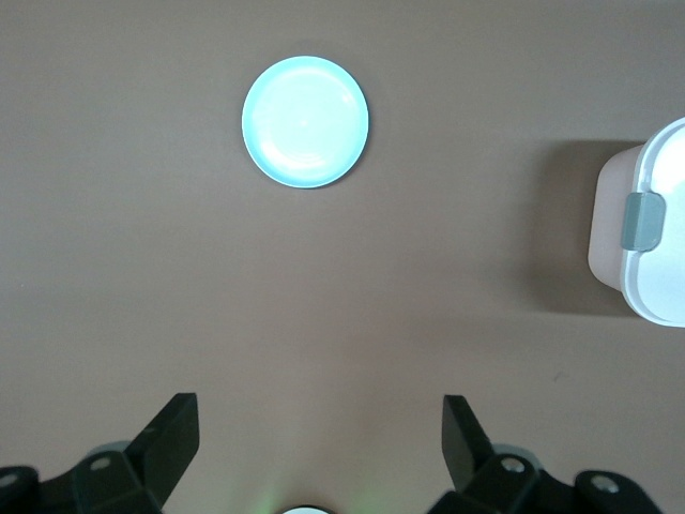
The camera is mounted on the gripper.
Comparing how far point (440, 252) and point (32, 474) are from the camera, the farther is point (440, 252).
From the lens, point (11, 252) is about 67.4 cm away.
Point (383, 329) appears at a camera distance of 65.2 cm.
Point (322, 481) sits 69.7 cm from the camera.
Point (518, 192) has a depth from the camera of 61.0 cm.
